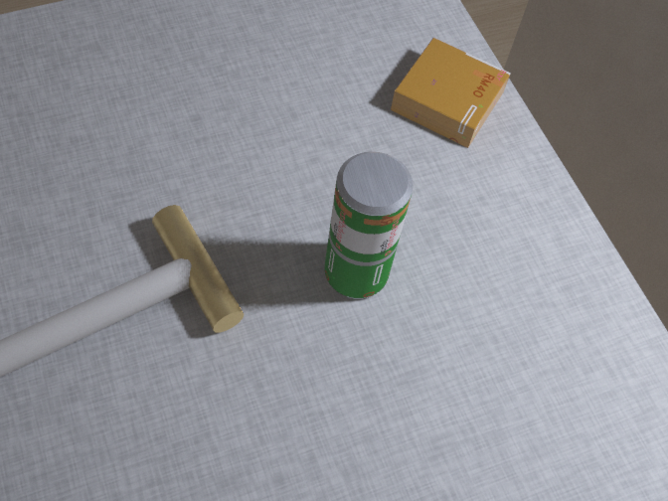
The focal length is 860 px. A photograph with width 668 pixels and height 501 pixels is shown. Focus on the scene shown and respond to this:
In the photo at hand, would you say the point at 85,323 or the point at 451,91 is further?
the point at 451,91

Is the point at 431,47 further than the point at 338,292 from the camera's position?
Yes

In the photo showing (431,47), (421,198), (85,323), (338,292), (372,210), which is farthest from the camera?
(431,47)

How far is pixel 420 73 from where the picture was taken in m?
0.785

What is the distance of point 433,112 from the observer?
0.769 meters

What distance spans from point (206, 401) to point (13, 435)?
14.1 cm

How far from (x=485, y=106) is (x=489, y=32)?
101.9 centimetres

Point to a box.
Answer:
(449, 91)

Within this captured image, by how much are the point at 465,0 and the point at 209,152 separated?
1156 millimetres

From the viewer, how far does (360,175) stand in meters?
0.595

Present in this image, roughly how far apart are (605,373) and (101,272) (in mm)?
407

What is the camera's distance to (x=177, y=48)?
0.816 metres

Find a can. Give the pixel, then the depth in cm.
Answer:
(366,223), 59.4 cm

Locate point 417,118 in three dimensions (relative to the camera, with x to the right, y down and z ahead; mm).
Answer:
(76, -119, 786)

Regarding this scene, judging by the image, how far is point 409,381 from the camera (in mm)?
666

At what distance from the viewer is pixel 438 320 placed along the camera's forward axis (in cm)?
69.4

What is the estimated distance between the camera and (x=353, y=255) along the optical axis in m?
0.636

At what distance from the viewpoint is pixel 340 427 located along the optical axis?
643 mm

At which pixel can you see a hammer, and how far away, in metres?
[68, 327], 0.640 metres

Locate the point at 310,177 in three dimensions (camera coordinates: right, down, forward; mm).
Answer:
(-20, -64, 754)
